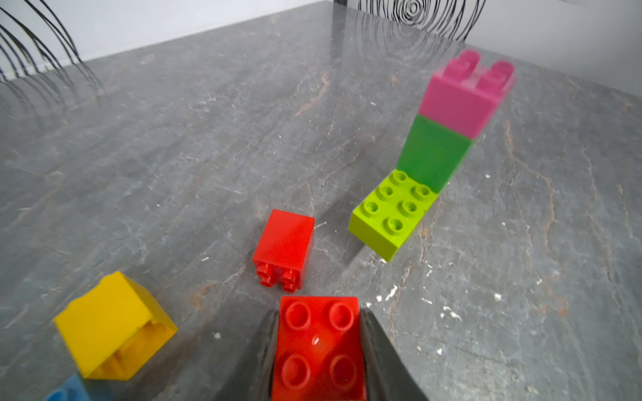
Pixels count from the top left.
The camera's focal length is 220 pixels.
what is distance of the loose yellow brick at (x=110, y=323) to the camera
(in cm) Number only. -> 11.5
what is distance of the surface at (x=574, y=309) to the camera
(in cm) Number only. -> 16.1
what is distance of the red brick at (x=318, y=350) to the camera
(in cm) Number only. -> 8.1
what is distance of the surface at (x=536, y=79) to the camera
(in cm) Number only. -> 38.4
what is distance of the surface at (x=71, y=296) to the camera
(in cm) Number only. -> 15.1
